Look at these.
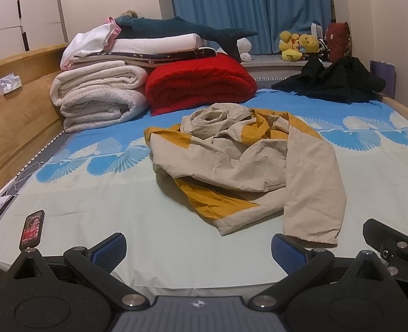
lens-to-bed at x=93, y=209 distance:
55.2 centimeters.
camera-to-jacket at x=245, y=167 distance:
52.0 centimeters.
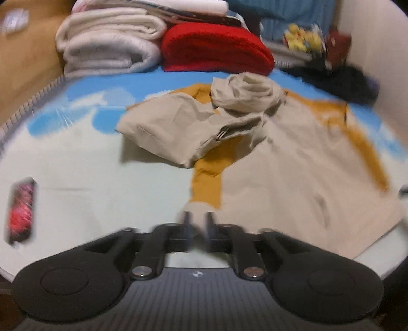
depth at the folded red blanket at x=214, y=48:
74.5 centimeters.
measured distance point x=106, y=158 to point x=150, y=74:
58.7 centimeters.
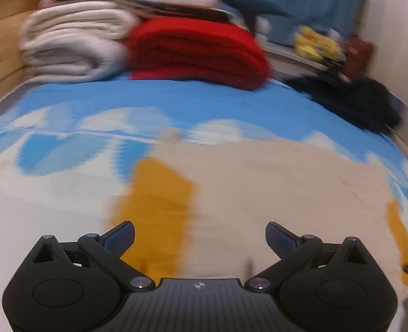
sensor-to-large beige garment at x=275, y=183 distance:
37.9 centimeters.
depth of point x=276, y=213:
32.9 centimeters.
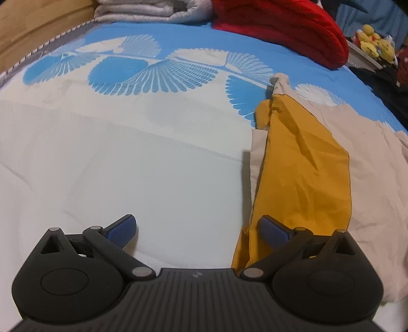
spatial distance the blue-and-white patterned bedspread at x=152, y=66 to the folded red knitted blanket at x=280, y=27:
53.4 centimeters.
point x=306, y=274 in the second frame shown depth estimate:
5.2 centimeters.
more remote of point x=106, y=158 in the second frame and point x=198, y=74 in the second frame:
Point x=198, y=74 in the second frame.
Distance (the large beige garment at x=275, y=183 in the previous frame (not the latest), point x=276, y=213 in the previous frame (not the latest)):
7.1 centimeters.
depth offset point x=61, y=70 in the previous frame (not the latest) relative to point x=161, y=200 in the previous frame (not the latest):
32.3 centimeters.
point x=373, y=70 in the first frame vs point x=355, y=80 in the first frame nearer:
Point x=355, y=80 in the first frame.
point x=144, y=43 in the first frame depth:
108.6 centimeters.
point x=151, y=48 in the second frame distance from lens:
73.6 centimeters.
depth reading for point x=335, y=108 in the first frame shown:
93.4 centimeters.
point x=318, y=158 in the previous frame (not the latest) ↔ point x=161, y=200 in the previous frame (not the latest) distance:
40.2 centimeters.
